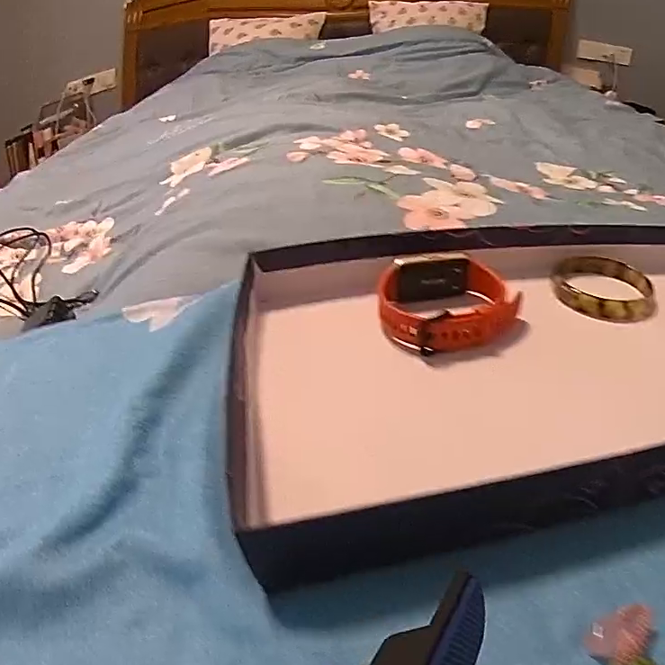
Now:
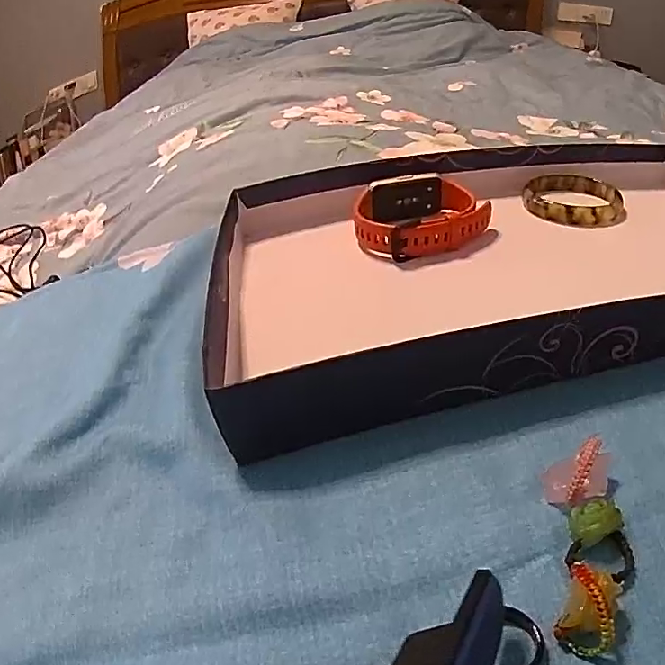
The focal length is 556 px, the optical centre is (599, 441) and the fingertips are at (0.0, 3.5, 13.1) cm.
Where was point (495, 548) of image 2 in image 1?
out of view
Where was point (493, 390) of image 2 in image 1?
[532, 527]
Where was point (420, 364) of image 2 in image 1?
[460, 508]
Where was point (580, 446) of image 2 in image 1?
[622, 600]
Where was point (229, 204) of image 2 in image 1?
[245, 269]
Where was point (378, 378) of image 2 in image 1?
[414, 518]
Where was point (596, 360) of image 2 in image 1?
[634, 493]
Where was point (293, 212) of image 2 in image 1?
[313, 281]
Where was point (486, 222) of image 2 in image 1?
[515, 313]
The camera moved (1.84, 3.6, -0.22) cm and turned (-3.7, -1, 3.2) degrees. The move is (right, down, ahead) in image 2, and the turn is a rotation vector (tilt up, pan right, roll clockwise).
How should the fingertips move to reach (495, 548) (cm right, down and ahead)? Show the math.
Same point in image 1: out of view, so can't triangulate
Depth ≈ 15.0 cm
Right of the camera = (x − centre x) × depth ÷ focal length = (495 − 599) × 15.0 ÷ 556 = -2.8 cm
Down from the camera = (y − centre y) × depth ÷ focal length = (548 − 441) × 15.0 ÷ 556 = 2.9 cm
Offset = (right, down, depth) − fingertips = (-2.8, 2.9, 15.0) − (0.0, 3.5, 13.1) = (-2.8, -0.6, 1.9) cm
If I closed now, would that point be between the fingertips? no
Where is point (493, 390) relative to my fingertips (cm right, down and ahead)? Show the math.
Same point in image 1: (532, 527)
Lens distortion: small
Without the rotation = (532, 527) rotated by (3.7, 1, -3.2) degrees = (546, 494)
Shift in y = 494 − 390 = 104 px
Pixels from centre = 494 − 441 = 53 px
Depth = (focal length × move down − pixels from centre × move ahead) ÷ shift = (556 × 3.6 − 53 × (-0.22)) ÷ 104 = (2001.6 − (-11.66)) ÷ 104 = 2013.26 ÷ 104 = 19.4 cm
Right of the camera = (x − centre x) × depth ÷ focal length = (493 − 599) × 19.4 ÷ 556 = -3.7 cm
Down from the camera = (y − centre y) × depth ÷ focal length = (390 − 441) × 19.4 ÷ 556 = -1.8 cm
Offset = (right, down, depth) − fingertips = (-3.7, -1.8, 19.4) − (0.0, 3.5, 13.1) = (-3.7, -5.3, 6.3) cm
If I closed now, would that point be between the fingertips? no
